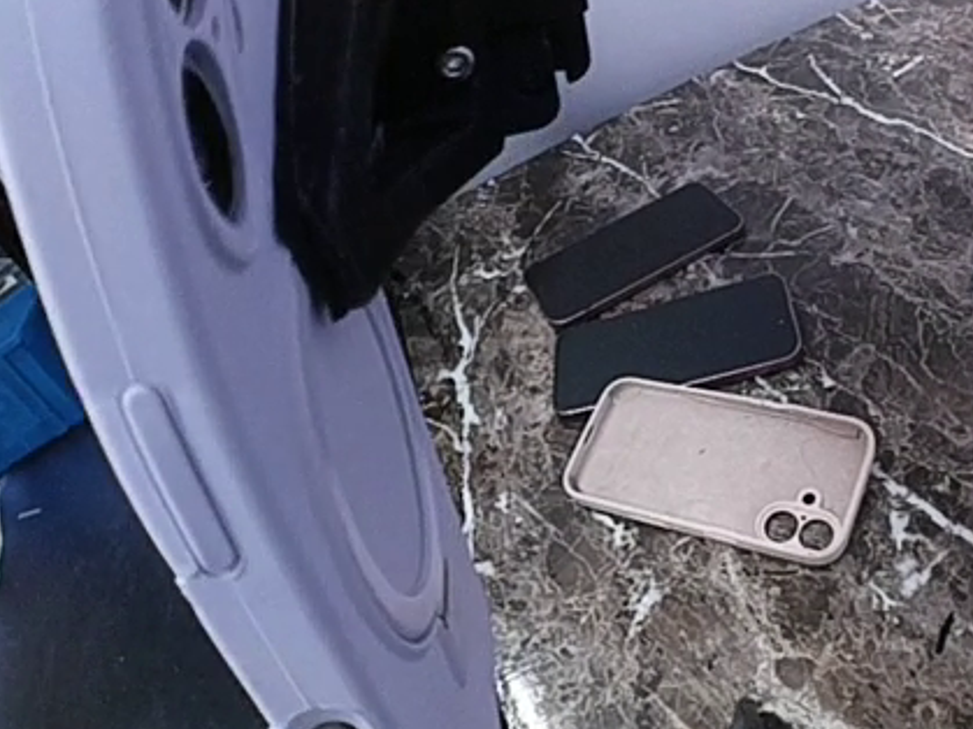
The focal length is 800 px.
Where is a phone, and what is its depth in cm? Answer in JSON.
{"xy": [644, 247], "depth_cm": 52.4}
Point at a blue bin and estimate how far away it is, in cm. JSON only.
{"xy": [3, 402], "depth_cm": 64.0}
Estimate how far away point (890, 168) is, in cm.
49.3
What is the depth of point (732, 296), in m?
0.460
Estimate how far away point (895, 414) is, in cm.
37.0
